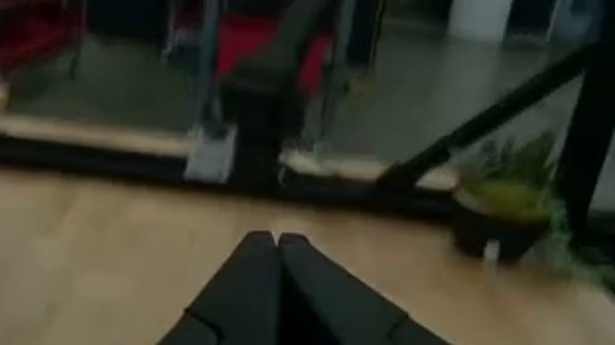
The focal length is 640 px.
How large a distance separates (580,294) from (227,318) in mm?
665

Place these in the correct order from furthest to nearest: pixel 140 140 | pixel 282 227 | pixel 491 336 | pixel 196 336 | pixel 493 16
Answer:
pixel 493 16 → pixel 140 140 → pixel 282 227 → pixel 491 336 → pixel 196 336

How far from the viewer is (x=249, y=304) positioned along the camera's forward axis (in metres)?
0.077

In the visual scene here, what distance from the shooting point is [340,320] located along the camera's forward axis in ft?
0.246

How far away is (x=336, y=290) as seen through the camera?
0.273 feet

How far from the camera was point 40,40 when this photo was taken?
334.7cm

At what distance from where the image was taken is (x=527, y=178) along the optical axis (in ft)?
2.364

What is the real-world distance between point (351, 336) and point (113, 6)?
4.085 meters

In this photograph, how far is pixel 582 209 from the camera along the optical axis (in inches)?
31.12

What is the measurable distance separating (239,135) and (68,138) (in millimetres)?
253

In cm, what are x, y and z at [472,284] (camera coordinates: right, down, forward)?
(15.6, 10.8, 64.5)

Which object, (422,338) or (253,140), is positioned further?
(253,140)

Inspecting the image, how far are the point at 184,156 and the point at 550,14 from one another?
5.480 m

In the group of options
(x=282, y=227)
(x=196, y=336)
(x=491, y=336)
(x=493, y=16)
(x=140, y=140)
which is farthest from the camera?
(x=493, y=16)

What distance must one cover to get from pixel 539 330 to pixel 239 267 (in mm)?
555

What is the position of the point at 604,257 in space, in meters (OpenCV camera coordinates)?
(0.325, 0.093, 0.758)

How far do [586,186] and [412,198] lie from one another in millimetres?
198

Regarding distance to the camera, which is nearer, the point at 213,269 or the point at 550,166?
the point at 213,269

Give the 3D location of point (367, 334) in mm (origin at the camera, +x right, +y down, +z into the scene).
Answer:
(6, 18, 72)

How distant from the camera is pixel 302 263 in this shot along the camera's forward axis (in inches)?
3.65

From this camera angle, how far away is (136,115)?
9.989ft

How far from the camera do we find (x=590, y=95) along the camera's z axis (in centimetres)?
75.7

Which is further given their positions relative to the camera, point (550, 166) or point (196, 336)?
point (550, 166)
